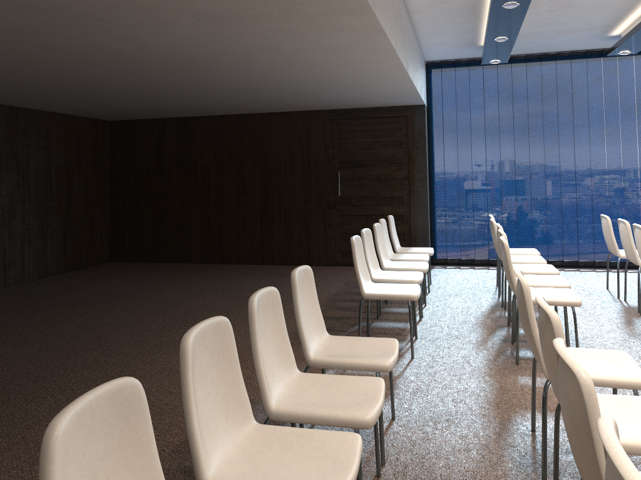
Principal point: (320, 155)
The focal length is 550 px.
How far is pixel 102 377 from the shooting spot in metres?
3.90

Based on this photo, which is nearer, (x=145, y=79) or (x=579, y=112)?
(x=145, y=79)

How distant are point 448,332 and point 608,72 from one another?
5053 mm

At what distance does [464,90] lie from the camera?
836 centimetres

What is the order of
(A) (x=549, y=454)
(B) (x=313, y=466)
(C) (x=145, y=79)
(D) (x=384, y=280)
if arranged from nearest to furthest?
(B) (x=313, y=466)
(A) (x=549, y=454)
(D) (x=384, y=280)
(C) (x=145, y=79)

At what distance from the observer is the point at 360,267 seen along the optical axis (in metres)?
4.63

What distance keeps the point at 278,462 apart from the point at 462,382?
7.25 ft

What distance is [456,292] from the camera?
6.49 meters

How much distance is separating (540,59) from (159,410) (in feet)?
23.1

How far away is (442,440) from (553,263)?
5.76 m

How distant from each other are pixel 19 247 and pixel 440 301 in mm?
5707

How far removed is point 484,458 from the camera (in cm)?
269

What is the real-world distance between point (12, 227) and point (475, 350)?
6297 millimetres

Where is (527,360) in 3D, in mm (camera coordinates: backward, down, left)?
(-4081, 1527, -1539)

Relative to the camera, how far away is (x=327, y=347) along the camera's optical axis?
9.91 feet

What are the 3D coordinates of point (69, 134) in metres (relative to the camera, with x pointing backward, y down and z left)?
(-8.61, -0.33, 3.94)

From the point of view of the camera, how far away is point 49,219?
815 centimetres

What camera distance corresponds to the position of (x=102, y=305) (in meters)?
6.19

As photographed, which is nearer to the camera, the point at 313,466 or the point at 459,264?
the point at 313,466

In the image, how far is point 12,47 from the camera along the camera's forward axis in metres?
4.28

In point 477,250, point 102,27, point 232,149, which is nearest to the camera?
point 102,27

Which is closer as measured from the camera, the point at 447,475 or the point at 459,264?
the point at 447,475

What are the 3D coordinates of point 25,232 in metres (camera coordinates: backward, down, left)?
(-7.70, 1.08, 4.14)
